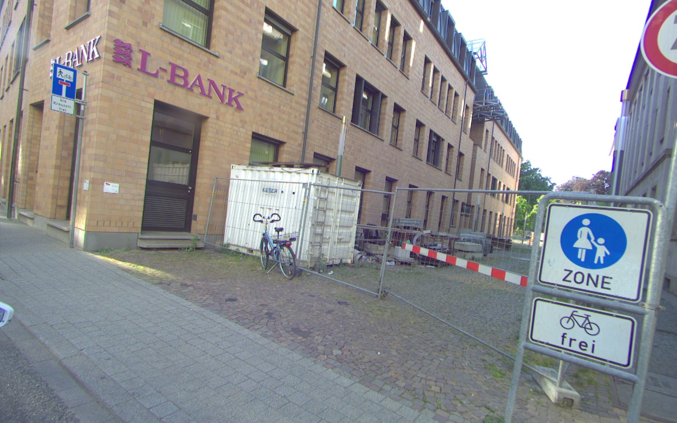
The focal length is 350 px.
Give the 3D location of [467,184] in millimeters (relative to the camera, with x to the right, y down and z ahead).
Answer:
(11120, -3113, 30487)

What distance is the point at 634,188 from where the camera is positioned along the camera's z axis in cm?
2100

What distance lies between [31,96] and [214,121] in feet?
20.0

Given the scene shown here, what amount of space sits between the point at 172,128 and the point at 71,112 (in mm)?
14341

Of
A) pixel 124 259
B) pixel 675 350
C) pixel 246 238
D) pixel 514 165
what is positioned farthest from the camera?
pixel 514 165

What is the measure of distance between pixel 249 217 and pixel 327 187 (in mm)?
3045

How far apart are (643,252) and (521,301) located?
6.02 m

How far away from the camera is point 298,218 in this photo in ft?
27.7

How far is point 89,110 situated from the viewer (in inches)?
306

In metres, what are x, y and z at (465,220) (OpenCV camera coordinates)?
(11.59, -0.03, 32.20)

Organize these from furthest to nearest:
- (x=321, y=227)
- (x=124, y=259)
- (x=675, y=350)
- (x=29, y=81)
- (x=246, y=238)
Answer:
(x=29, y=81)
(x=246, y=238)
(x=321, y=227)
(x=124, y=259)
(x=675, y=350)

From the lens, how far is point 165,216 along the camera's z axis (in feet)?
30.5

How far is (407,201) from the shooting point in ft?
67.5

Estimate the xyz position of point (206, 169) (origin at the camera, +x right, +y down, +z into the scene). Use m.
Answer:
(-3.71, -1.37, 9.69)

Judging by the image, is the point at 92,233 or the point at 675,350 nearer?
the point at 675,350

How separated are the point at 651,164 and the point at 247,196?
794 inches

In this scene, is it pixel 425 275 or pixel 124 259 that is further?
pixel 425 275

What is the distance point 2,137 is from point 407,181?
67.6 feet

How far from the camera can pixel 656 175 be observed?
15059mm

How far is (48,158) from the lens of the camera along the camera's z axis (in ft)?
30.8

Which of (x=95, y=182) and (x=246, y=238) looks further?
(x=246, y=238)

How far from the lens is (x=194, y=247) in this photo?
9.15 m

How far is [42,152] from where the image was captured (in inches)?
384
